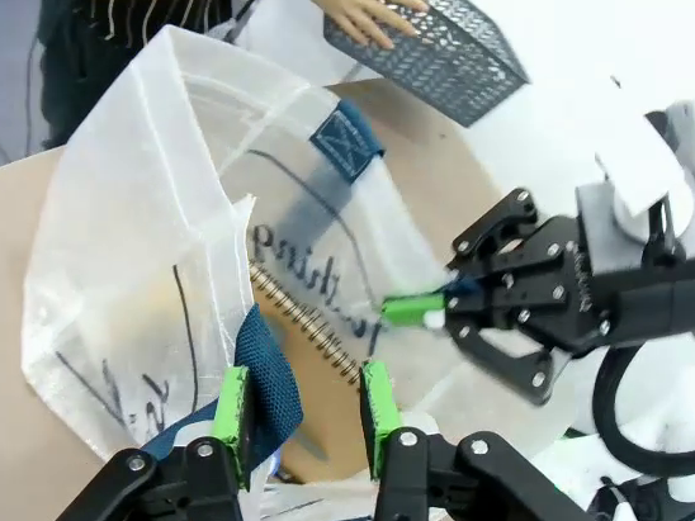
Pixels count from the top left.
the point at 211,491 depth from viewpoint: 8.5 centimeters
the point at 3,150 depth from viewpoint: 115.4 centimeters
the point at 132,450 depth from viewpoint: 9.5 centimeters
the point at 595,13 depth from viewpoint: 70.9 centimeters
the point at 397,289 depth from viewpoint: 30.1 centimeters
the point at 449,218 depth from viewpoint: 73.2 centimeters
